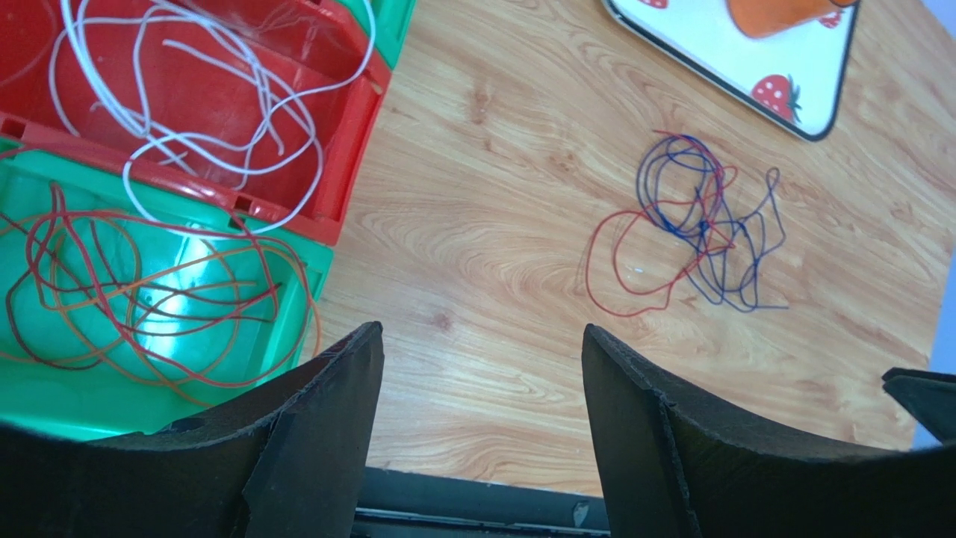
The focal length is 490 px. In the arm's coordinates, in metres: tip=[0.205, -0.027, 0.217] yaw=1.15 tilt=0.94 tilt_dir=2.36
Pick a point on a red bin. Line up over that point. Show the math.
Red bin: at (356, 134)
Spot straight below the gripper: (353, 293)
Error right in the image ≈ -0.007 m
Error up in the image ≈ 0.101 m
Image right, in the arm's axes = (cos(yaw), sin(yaw)) = (cos(1.15), sin(1.15)) = (0.408, 0.913)
Image up, in the arm's axes = (-sin(yaw), cos(yaw)) = (-0.913, 0.408)
Move = error right × image right + error up × image up = -0.007 × (0.408, 0.913) + 0.101 × (-0.913, 0.408) = (-0.095, 0.035) m
Target = tip + move = (0.205, -0.027) + (-0.095, 0.035) = (0.110, 0.008) m
Length of the move = √((-0.095)² + 0.035²) = 0.101 m
Lined up to begin with (within 0.02 m)? 0.101 ≥ 0.02, so no
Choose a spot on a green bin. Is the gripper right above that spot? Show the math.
Green bin: at (79, 409)
Spot straight below the gripper: (353, 293)
Error right in the image ≈ -0.140 m
Error up in the image ≈ -0.050 m
Image right, in the arm's axes = (cos(yaw), sin(yaw)) = (cos(1.15), sin(1.15)) = (0.408, 0.913)
Image up, in the arm's axes = (-sin(yaw), cos(yaw)) = (-0.913, 0.408)
Move = error right × image right + error up × image up = -0.140 × (0.408, 0.913) + (-0.050) × (-0.913, 0.408) = (-0.011, -0.148) m
Target = tip + move = (0.205, -0.027) + (-0.011, -0.148) = (0.194, -0.175) m
Length of the move = √((-0.011)² + (-0.148)²) = 0.148 m
Lined up (within 0.02 m)? 0.148 ≥ 0.02, so no
